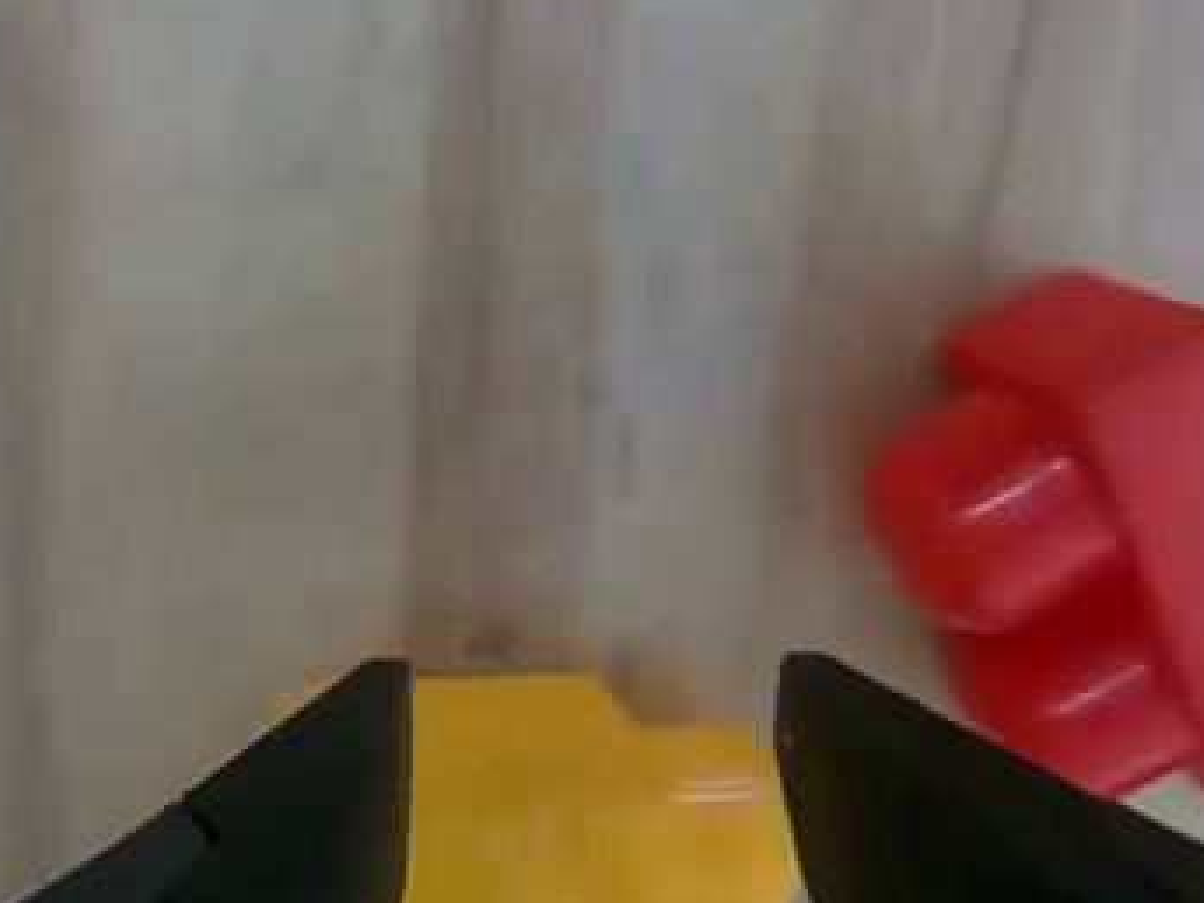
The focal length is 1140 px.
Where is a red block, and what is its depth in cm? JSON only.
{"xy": [1121, 554], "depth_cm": 12.5}
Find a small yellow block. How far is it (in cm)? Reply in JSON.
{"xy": [561, 869], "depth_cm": 12.0}
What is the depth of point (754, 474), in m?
0.145
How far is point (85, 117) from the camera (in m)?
0.117
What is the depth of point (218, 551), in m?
0.134
